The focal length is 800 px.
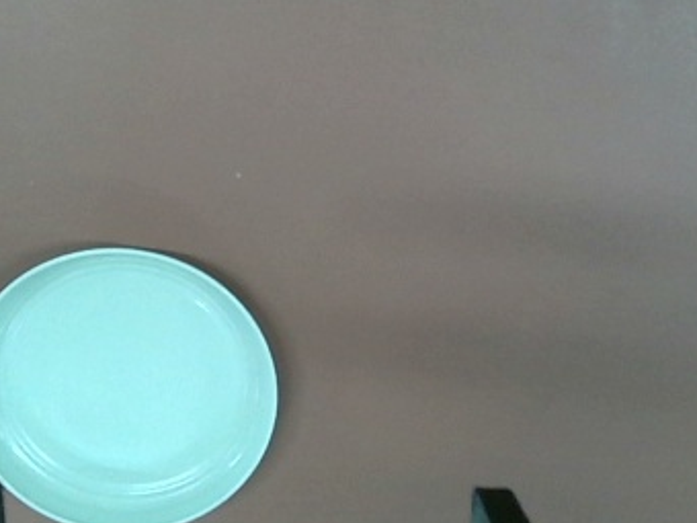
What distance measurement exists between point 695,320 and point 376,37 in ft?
0.930

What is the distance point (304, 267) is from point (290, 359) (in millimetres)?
64

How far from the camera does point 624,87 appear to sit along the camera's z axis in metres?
0.489

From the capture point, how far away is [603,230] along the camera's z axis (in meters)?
0.516

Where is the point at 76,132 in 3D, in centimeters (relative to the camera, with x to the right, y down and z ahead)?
(-16.5, -7.9, 46.9)

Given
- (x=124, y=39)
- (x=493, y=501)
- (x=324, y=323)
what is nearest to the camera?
(x=493, y=501)

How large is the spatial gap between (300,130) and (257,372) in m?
0.157

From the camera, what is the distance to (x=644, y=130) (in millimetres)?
498

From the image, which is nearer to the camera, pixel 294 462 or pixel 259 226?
pixel 259 226

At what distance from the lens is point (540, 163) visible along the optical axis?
0.498 metres

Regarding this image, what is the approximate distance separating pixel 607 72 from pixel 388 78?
0.134 metres

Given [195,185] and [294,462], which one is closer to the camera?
[195,185]

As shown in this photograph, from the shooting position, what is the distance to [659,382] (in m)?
0.553

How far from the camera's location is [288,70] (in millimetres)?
469

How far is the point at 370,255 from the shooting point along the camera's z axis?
50.8 cm

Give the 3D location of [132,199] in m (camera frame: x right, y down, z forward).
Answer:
(-0.135, -0.038, 0.485)

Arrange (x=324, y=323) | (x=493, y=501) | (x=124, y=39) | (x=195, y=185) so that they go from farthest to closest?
(x=324, y=323), (x=195, y=185), (x=124, y=39), (x=493, y=501)

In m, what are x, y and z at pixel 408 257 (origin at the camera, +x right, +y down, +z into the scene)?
(0.038, -0.003, 0.510)

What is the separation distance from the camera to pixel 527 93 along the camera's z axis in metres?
0.485

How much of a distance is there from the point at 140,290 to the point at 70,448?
0.123 m

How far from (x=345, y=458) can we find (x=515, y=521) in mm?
426

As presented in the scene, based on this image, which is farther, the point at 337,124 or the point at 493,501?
the point at 337,124

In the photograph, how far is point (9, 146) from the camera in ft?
1.535
